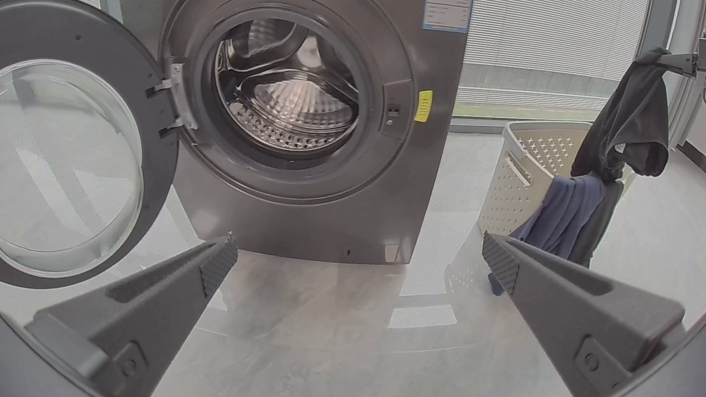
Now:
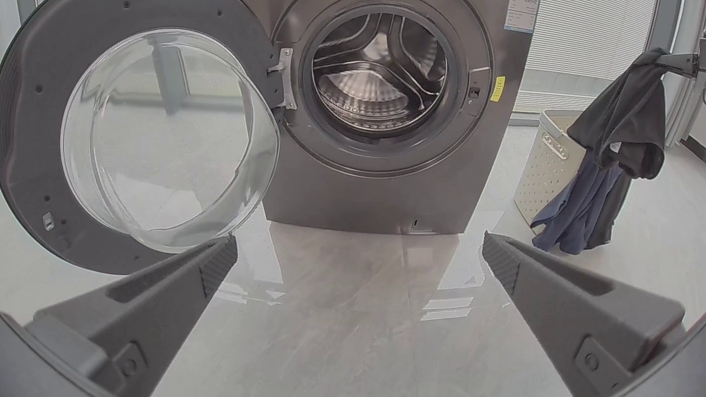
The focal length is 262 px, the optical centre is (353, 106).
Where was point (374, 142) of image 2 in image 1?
[289, 165]
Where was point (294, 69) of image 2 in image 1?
[190, 85]
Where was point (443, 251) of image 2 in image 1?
[383, 283]
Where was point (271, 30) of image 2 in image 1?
[159, 46]
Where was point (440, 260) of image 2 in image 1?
[377, 294]
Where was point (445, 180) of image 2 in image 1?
[373, 210]
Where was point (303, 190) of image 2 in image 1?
[223, 212]
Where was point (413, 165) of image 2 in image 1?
[333, 192]
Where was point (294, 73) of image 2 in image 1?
[192, 89]
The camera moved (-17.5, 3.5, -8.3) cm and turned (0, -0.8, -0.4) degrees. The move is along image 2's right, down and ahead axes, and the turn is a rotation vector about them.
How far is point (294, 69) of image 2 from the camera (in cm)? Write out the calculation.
Same point in image 1: (190, 85)
Lens distortion: too large to triangulate
Estimated depth ≈ 51.1 cm
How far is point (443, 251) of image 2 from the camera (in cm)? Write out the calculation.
Same point in image 1: (383, 283)
Lens distortion: too large to triangulate
Estimated depth ≈ 66.8 cm
